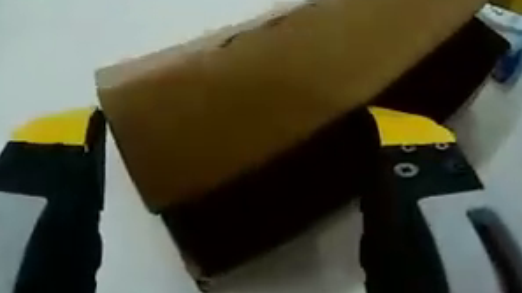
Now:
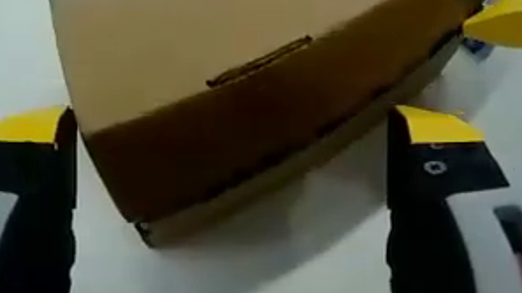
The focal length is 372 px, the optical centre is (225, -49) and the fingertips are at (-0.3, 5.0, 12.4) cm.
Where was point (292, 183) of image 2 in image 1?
[322, 219]
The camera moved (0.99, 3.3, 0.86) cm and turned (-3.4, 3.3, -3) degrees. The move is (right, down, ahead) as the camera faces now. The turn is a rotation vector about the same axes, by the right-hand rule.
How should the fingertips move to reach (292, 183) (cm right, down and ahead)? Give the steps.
Match in image 1: (322, 219)
Lens distortion: too large to triangulate
Depth by eye ≈ 21.6 cm
Right of the camera ≈ 4.6 cm
Down from the camera ≈ 15.9 cm
From the fingertips = (right, down, depth) − fingertips = (4.6, 15.9, 21.6) − (-0.3, 5.0, 12.4) = (4.9, 10.9, 9.2) cm
Would the fingertips close on that exact spot? no
